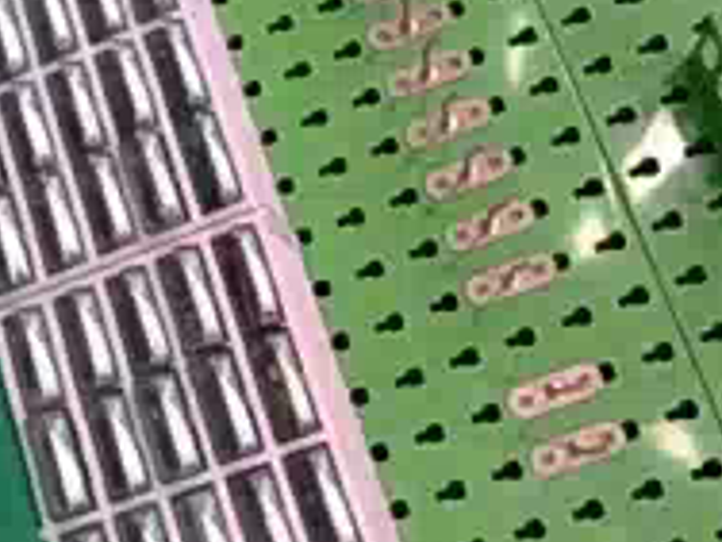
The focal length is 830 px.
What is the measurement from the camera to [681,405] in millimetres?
693

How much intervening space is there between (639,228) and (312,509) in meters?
0.367

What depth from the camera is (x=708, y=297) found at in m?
0.699

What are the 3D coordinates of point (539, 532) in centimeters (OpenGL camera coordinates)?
(14.9, -22.0, -70.4)

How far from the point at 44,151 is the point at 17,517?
264 millimetres

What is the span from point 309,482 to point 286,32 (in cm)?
42.7

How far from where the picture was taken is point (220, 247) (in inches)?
23.13

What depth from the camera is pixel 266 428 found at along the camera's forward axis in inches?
22.24

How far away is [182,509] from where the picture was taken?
56.2cm

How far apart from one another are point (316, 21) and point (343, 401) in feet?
1.163

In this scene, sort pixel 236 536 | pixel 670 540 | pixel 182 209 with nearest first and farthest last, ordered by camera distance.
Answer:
pixel 236 536
pixel 182 209
pixel 670 540

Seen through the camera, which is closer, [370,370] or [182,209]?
[182,209]

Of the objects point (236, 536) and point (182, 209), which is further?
point (182, 209)

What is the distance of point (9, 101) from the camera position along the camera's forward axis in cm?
62.6

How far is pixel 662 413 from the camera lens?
689mm

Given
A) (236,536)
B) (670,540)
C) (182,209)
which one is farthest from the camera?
(670,540)

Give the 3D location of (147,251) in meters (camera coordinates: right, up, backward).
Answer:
(-0.154, 0.014, -0.593)

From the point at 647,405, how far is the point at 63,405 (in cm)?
46.0

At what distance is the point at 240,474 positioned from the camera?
1.849 feet

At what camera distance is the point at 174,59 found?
61.5cm

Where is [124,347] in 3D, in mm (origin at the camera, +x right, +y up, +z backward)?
(-168, -55, -582)

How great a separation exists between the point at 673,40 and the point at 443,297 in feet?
0.990

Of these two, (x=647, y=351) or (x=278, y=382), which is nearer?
(x=278, y=382)
